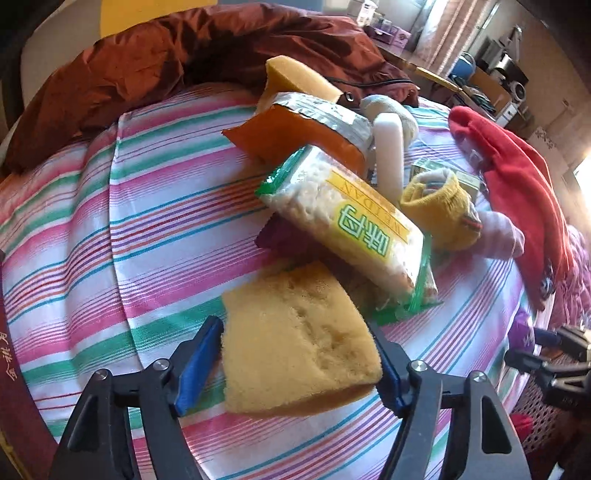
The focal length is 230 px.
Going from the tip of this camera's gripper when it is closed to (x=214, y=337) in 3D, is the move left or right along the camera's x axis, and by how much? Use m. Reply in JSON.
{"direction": "left", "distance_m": 0.036}

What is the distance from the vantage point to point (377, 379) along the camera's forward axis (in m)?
0.07

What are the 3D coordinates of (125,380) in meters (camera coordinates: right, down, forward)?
(-0.063, 0.047, 0.059)

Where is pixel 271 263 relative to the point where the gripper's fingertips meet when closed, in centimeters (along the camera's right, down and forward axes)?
(-1.2, -3.0, 0.9)

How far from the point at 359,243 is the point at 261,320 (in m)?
0.06

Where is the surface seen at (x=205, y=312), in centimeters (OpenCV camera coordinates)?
(-4.8, 3.2, 11.8)

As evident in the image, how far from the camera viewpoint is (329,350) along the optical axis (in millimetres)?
83

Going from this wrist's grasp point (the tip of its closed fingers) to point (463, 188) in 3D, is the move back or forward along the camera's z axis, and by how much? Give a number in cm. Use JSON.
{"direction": "forward", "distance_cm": 2.4}

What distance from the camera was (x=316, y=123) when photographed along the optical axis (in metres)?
0.13

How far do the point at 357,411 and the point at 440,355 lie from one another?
81 mm

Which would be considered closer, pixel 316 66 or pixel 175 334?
pixel 175 334

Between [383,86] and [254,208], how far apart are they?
0.28 metres

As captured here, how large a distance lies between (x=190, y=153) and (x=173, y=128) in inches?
1.88

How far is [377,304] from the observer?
13.2cm

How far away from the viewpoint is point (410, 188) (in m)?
0.15

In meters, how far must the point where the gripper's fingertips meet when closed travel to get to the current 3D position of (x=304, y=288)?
0.03

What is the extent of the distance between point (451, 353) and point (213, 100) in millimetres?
337

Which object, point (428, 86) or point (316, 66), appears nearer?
point (316, 66)

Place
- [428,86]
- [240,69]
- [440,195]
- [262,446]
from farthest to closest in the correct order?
1. [428,86]
2. [240,69]
3. [440,195]
4. [262,446]

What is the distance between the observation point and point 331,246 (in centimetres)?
11.0

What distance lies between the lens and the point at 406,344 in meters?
0.13

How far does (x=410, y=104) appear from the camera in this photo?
266 millimetres

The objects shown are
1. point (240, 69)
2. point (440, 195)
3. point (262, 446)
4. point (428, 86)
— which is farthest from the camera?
point (428, 86)

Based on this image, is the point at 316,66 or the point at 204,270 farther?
the point at 316,66

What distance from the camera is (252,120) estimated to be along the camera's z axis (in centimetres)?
13.5

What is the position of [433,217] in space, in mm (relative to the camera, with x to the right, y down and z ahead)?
(101, -27, 135)

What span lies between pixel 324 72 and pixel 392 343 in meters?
0.29
